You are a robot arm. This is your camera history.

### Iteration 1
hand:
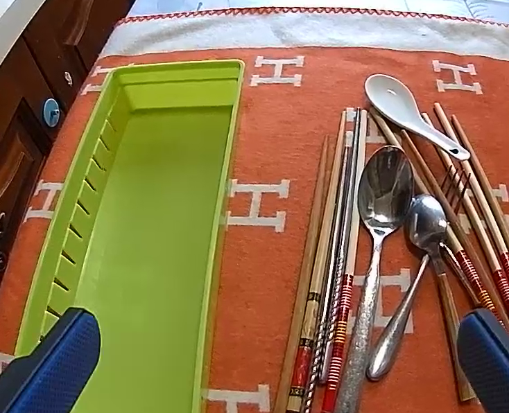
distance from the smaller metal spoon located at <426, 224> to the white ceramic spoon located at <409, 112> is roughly 0.11 m
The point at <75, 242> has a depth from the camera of 0.29 m.
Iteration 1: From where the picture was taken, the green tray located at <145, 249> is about 0.30 m away.

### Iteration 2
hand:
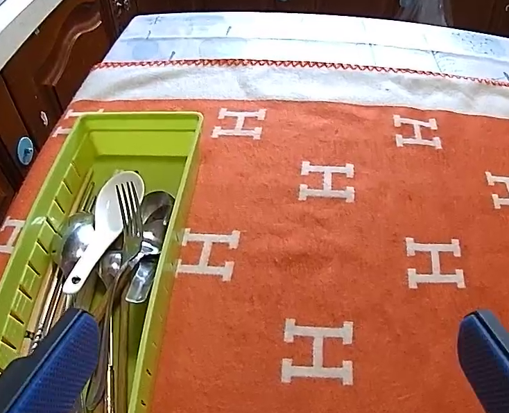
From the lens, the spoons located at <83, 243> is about 0.30 m away.
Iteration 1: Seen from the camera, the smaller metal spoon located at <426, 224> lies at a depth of 0.28 m.
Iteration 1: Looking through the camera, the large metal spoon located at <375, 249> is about 0.28 m away.
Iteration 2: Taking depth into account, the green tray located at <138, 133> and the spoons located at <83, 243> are 0.12 m apart.
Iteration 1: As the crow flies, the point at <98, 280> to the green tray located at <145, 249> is 0.04 m.
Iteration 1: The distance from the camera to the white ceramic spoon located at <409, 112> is 0.33 m.
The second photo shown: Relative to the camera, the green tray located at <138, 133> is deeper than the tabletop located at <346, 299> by 0.08 m.
